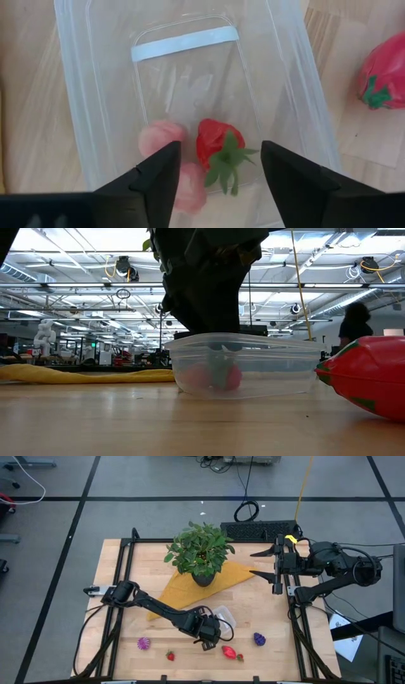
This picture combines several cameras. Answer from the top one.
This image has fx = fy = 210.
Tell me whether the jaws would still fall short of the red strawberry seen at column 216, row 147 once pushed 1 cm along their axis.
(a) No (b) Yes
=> (b) Yes
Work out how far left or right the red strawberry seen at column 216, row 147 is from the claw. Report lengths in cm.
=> Left 0.2 cm
